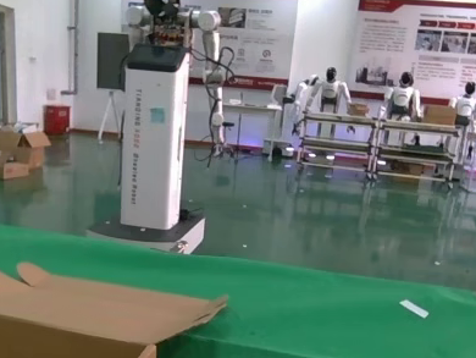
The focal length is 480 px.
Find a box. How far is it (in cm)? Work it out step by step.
Pixel: (438, 115)
Opposite edges: (425, 113), (455, 117)
Apparent span = √((455 − 425)² + (117 − 113)²) = 30 px
True span ≈ 35.2 cm
Distance = focal length × true span / apparent span = 480 × 35.2 / 30 = 563.2 cm
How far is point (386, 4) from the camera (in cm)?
599.5
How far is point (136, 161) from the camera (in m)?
2.57
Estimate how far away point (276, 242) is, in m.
3.45
